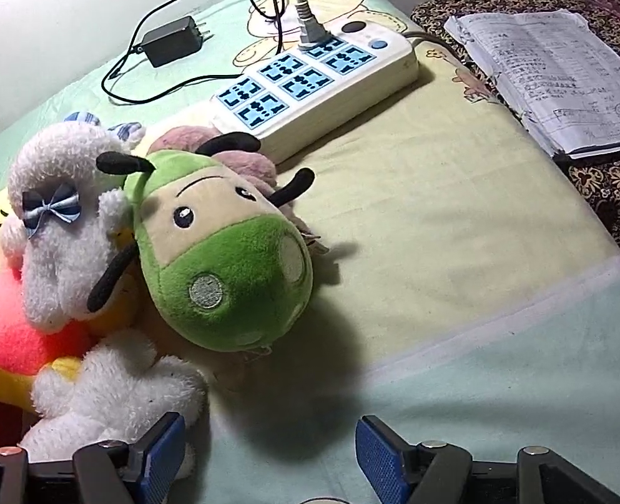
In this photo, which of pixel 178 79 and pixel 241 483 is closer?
pixel 241 483

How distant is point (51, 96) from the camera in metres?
0.599

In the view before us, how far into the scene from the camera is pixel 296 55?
14.66 inches

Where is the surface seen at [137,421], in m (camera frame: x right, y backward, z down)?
(-0.084, -0.207, 0.082)

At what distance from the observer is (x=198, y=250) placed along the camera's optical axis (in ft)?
0.625

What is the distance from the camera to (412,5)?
2.208ft

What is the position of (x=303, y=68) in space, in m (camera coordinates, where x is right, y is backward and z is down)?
(-0.003, -0.356, -0.148)

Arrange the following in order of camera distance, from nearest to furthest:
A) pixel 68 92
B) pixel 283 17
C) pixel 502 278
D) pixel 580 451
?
pixel 580 451, pixel 502 278, pixel 283 17, pixel 68 92

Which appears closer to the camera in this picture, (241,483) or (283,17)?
(241,483)

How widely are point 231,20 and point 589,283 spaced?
499mm

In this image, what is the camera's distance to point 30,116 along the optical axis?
0.584 meters

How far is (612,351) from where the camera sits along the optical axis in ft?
0.658

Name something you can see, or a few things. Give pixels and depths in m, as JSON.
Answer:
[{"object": "white power strip", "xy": [313, 84], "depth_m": 0.338}, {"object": "paper booklet", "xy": [563, 77], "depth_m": 0.478}, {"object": "black adapter", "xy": [173, 44], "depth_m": 0.498}]

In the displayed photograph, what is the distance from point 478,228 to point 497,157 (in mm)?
62

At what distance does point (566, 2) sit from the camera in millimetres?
597

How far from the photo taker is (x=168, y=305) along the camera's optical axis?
0.193m

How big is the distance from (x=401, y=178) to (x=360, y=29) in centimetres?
16.0

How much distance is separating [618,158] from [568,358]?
1.068 feet
